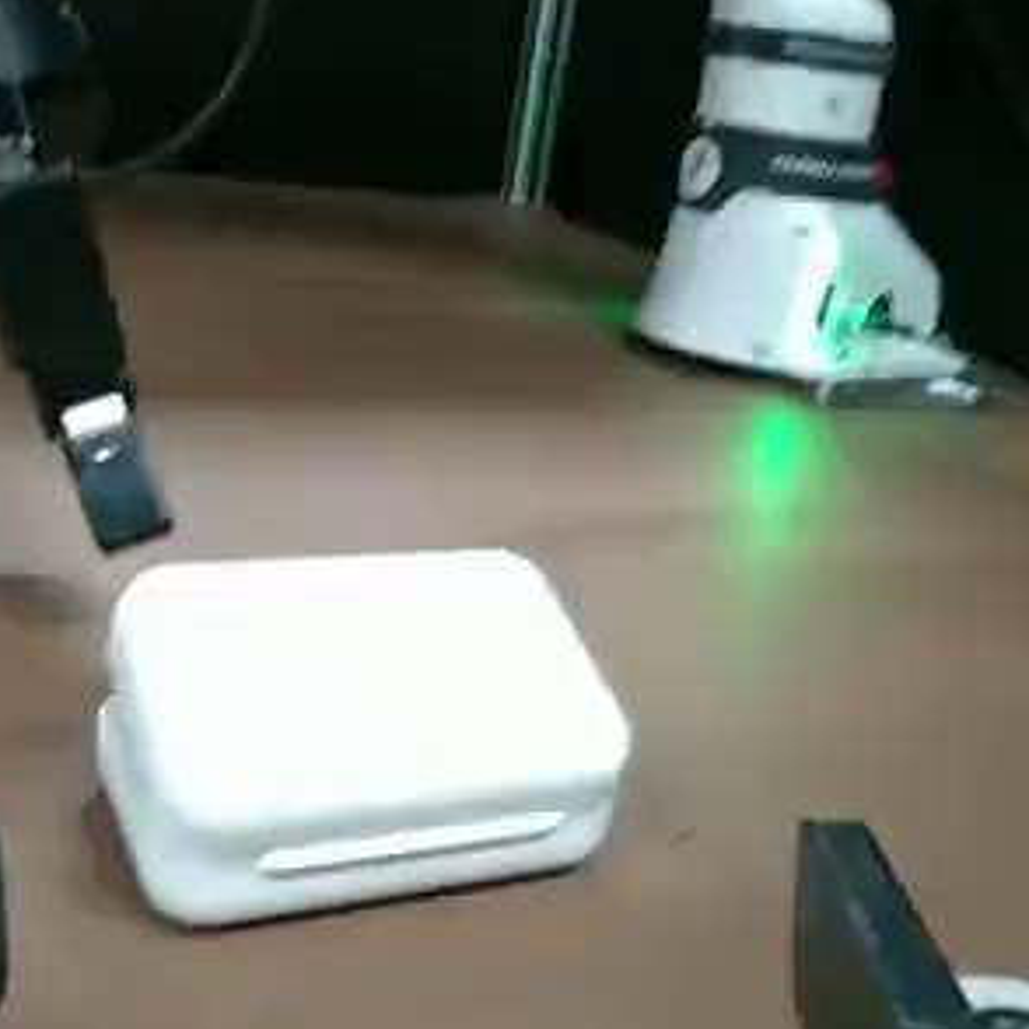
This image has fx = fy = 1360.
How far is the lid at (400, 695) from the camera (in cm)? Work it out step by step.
Real size ≈ 10.7 cm
Edge pixels: (122, 708), (608, 686)
Size in the image = √((608 − 122)² + (708 − 686)²) = 486 px
Depth = focal length × real size / size in the image = 1360 × 10.7 / 486 = 29.9 cm
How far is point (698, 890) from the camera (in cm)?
31.0
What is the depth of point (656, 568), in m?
0.505
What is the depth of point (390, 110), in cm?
144.8
